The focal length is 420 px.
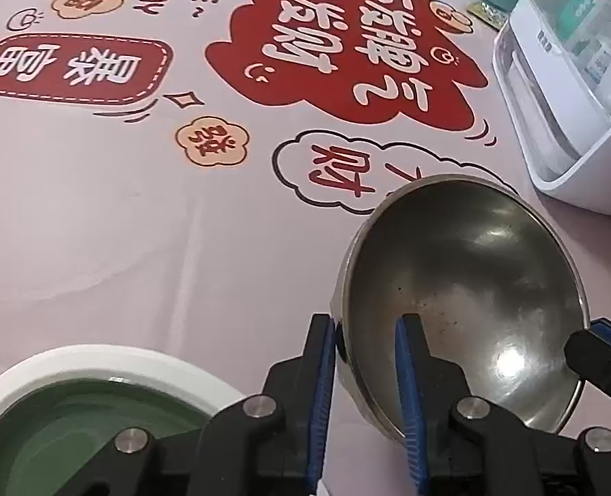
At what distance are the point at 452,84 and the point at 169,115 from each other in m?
0.294

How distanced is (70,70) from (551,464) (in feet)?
1.344

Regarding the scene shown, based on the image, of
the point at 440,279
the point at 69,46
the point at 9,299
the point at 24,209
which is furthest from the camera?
the point at 69,46

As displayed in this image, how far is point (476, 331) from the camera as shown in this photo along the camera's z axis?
16.2cm

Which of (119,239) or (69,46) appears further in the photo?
(69,46)

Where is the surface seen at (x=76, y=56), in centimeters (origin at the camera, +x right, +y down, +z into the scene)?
(-21.9, -17.1, 32.0)

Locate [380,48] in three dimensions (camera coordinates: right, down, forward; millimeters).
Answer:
(77, -215, 411)

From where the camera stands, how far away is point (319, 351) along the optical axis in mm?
104

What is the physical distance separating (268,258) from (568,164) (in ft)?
0.858

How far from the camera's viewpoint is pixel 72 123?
0.940 ft

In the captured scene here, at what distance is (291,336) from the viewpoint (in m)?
0.249

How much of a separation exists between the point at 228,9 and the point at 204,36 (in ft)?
0.197

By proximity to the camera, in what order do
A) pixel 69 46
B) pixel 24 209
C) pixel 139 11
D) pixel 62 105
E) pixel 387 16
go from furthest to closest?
1. pixel 387 16
2. pixel 139 11
3. pixel 69 46
4. pixel 62 105
5. pixel 24 209

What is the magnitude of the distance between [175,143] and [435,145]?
222 millimetres

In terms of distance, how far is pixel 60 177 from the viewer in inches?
10.36

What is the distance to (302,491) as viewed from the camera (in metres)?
0.070

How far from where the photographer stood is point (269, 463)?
2.86 inches

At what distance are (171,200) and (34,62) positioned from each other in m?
0.220

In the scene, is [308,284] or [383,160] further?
[383,160]

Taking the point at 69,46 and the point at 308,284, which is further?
the point at 69,46

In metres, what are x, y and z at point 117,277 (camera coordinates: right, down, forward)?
(-0.117, 0.019, 0.242)

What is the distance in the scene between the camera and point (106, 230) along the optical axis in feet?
0.834

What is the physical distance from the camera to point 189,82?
0.330 m
